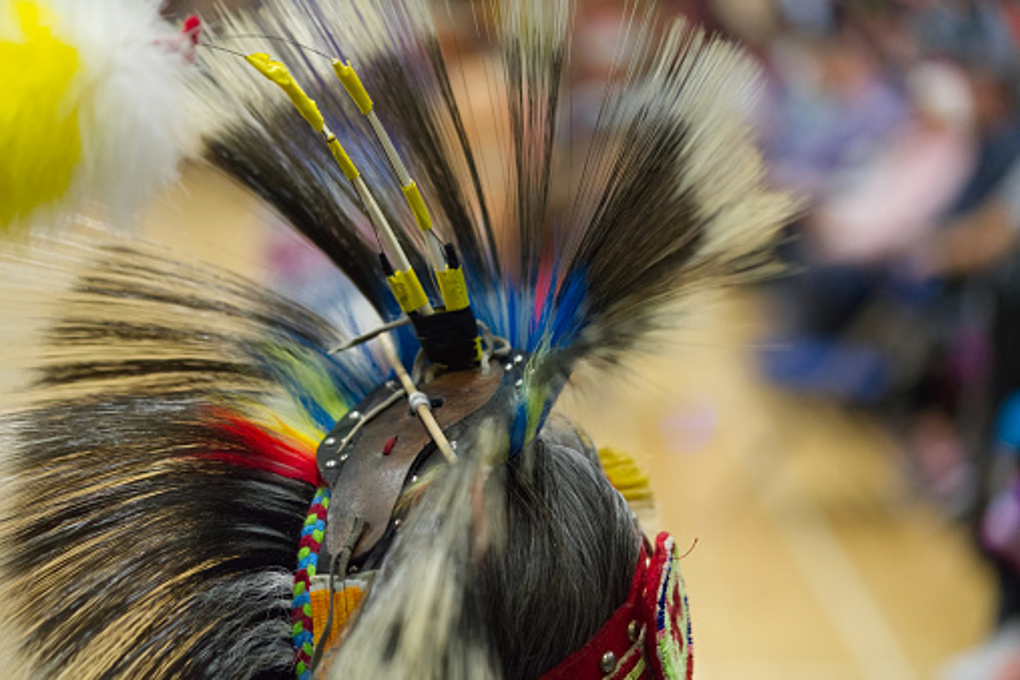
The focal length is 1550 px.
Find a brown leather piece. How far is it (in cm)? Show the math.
Pixel: (390, 472)
Edges: (326, 546), (492, 362)
Size in pixels = sqrt((492 - 326)**2 + (546 - 362)**2) = 248 px
True size ~ 14.0 cm
Distance from the camera = focal length * true size / size in pixels = 1550 * 14.0 / 248 = 87.5 cm
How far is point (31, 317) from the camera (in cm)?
89.8
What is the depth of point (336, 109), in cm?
92.8
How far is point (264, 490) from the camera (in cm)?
91.5
